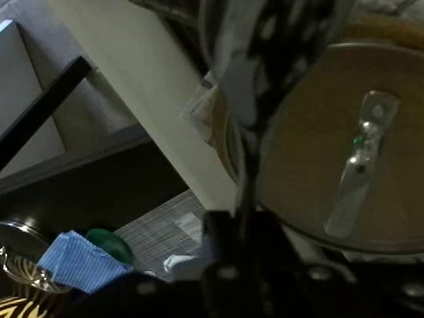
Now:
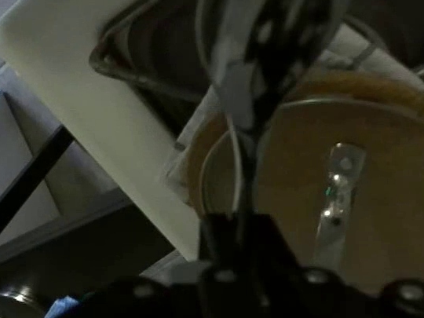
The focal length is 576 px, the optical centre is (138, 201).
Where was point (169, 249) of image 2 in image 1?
[181, 188]
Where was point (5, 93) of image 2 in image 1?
[18, 23]
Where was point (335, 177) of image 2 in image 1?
[365, 124]
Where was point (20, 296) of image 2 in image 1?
[24, 227]
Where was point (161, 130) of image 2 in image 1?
[188, 66]
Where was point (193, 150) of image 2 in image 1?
[221, 88]
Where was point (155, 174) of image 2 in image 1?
[179, 110]
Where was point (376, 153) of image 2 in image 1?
[409, 103]
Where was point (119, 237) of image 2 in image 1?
[128, 176]
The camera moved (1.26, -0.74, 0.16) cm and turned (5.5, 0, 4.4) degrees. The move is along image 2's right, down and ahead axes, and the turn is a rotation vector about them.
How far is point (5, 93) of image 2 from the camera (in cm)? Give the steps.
In image 1: (18, 23)
Lens distortion: small
Without the rotation = (18, 23) rotated by (-5.5, 0, -4.4) degrees = (10, 91)
Shift in x = 10 − 5 = 5 px, too small to triangulate
Estimated depth ≈ 164.4 cm
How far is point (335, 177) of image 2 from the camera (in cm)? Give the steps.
In image 1: (365, 124)
Lens distortion: small
Without the rotation = (365, 124) rotated by (-5.5, 0, -4.4) degrees = (358, 163)
Shift in x = 358 − 335 = 23 px
Pixels from centre = 358 − 138 = 220 px
Depth = (focal length × move right − pixels from centre × move ahead) ÷ shift = (576 × 1.26 − 220 × 0.16) ÷ 23 = (725.76 − 35.2) ÷ 23 = 690.56 ÷ 23 = 30.0 cm
